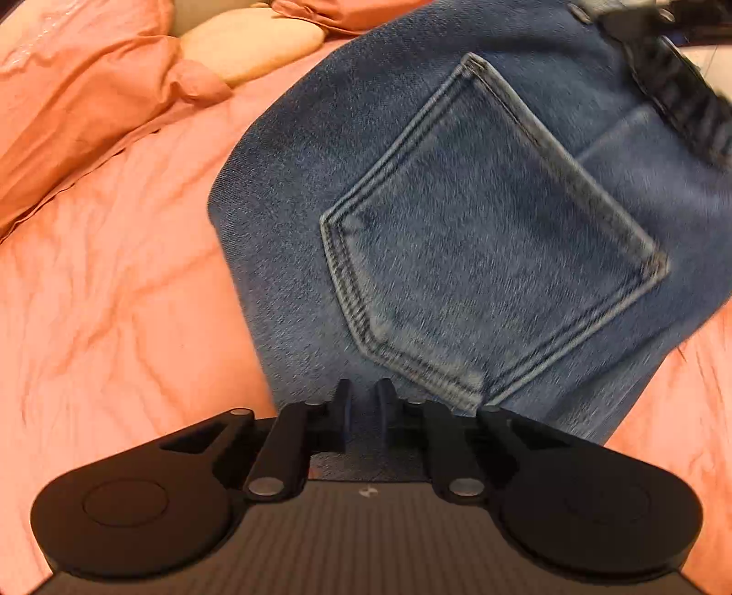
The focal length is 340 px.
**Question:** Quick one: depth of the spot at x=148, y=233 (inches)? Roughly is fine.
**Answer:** 10 in.

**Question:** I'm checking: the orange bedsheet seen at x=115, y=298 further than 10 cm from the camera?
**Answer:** Yes.

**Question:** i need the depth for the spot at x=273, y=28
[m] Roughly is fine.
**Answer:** 0.35 m.

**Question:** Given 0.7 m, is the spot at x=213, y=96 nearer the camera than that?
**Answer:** Yes.

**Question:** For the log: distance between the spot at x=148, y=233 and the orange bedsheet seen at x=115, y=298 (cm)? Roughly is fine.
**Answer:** 7 cm.

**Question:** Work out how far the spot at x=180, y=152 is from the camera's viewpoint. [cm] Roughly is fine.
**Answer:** 31 cm.

